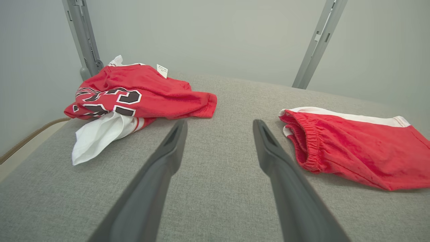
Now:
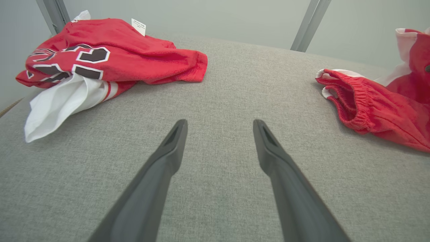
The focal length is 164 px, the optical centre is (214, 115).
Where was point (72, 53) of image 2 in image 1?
[113, 96]
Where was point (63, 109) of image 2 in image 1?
[103, 139]
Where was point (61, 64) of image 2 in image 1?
[105, 104]
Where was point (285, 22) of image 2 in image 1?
[287, 60]
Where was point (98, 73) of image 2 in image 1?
[132, 111]
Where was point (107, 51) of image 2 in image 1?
[139, 94]
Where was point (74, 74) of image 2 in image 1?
[114, 113]
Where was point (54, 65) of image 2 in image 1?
[99, 105]
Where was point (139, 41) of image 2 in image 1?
[163, 85]
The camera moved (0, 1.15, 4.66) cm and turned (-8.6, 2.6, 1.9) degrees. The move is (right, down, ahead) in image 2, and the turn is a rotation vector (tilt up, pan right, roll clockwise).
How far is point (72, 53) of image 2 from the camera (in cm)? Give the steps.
In image 1: (113, 96)
Lens distortion: too large to triangulate
Depth by eye ≈ 17.7 cm
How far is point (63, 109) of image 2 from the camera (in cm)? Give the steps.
In image 1: (103, 139)
Lens distortion: too large to triangulate
Depth by eye ≈ 16.6 cm
